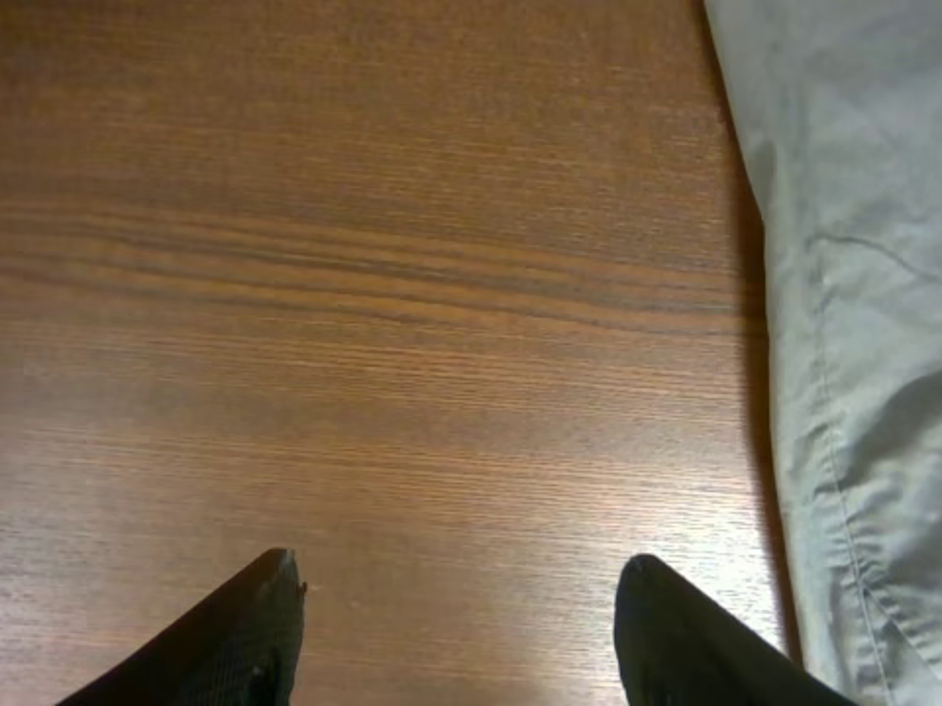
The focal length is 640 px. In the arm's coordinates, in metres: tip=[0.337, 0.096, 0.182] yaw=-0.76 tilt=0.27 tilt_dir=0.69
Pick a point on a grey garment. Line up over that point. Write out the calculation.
Grey garment: pixel (909, 104)
Spot straight below the gripper: (445, 362)
Offset right in the image ≈ 0.193 m
Offset up in the image ≈ 0.110 m
Image right, in the arm's axes = (cos(yaw), sin(yaw)) = (cos(-0.76), sin(-0.76)) = (0.725, -0.689)
Image up, in the arm's axes = (-sin(yaw), cos(yaw)) = (0.689, 0.725)
Move = offset right × image right + offset up × image up = 0.193 × (0.725, -0.689) + 0.110 × (0.689, 0.725) = (0.216, -0.053) m
Target = tip + move = (0.337, 0.096) + (0.216, -0.053) = (0.553, 0.043) m
Length of the move = √(0.216² + (-0.053)²) = 0.222 m
Lined up before moving (within 0.02 m)? 0.222 ≥ 0.02, so no
